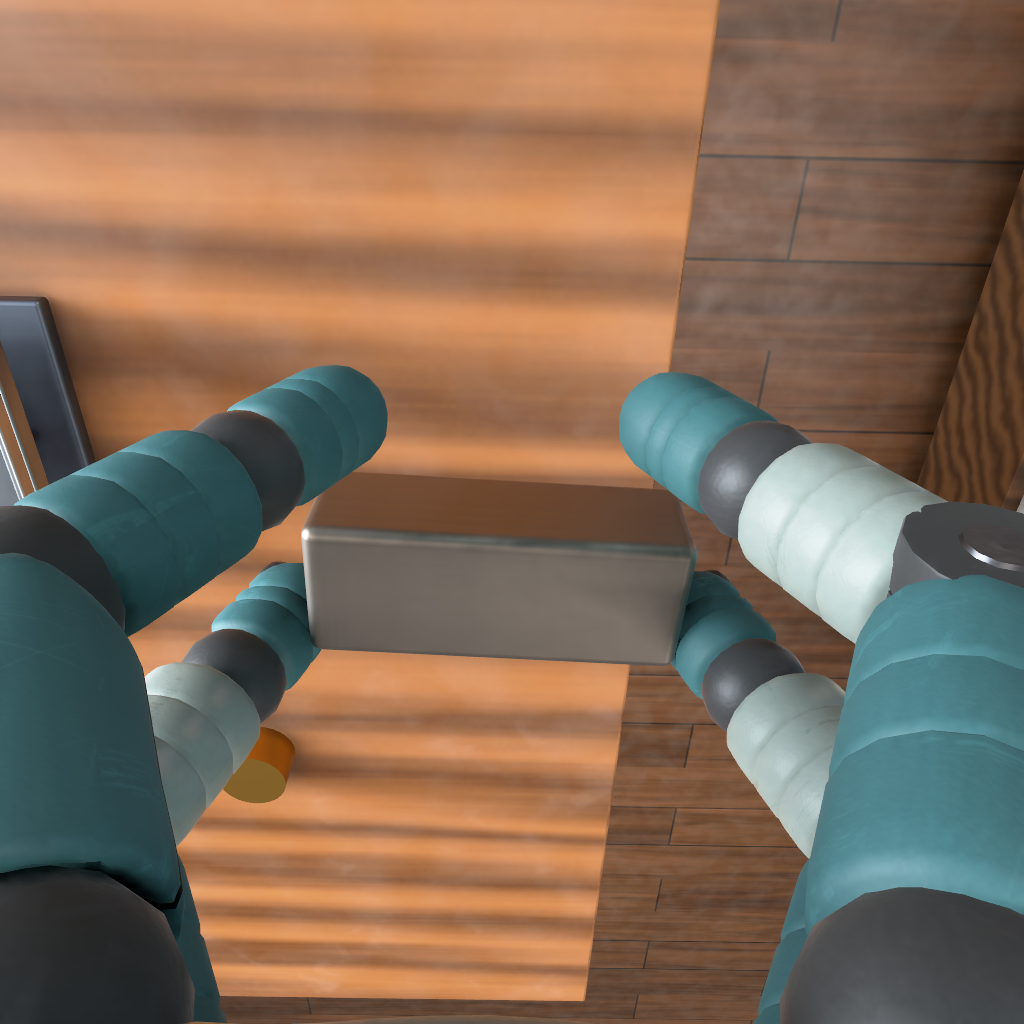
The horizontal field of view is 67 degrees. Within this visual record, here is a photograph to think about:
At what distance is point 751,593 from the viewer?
1385 mm

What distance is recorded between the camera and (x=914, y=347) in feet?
3.752

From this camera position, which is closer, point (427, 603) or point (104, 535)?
point (104, 535)

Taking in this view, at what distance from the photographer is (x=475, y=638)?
0.125 m

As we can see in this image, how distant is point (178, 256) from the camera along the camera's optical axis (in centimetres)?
29.4

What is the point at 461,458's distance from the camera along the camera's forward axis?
33.9 cm

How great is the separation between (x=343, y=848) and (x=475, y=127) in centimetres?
41.5

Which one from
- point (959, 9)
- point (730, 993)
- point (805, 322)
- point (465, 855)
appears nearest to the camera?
point (465, 855)

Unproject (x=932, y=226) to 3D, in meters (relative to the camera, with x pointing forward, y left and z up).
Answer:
(1.054, -0.569, 0.386)

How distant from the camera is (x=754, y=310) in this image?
1115mm

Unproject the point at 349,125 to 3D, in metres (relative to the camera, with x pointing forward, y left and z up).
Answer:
(0.270, 0.056, 0.134)

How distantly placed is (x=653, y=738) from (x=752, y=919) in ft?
2.329

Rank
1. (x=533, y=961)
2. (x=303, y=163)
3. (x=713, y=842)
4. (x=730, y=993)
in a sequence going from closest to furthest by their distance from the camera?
(x=303, y=163) → (x=533, y=961) → (x=713, y=842) → (x=730, y=993)

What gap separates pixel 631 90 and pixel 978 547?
0.241 meters

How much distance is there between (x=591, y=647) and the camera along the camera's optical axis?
12.6 centimetres

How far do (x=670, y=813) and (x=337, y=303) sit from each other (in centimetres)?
164.1

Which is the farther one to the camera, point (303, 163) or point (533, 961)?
point (533, 961)

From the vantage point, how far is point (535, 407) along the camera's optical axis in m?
0.326

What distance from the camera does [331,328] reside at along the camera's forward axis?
309 mm

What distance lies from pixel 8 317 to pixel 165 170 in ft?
0.283

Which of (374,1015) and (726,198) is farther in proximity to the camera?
(374,1015)

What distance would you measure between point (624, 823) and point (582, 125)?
1687mm

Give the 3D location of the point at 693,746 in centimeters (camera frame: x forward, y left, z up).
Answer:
(159.4, -37.1, -48.0)
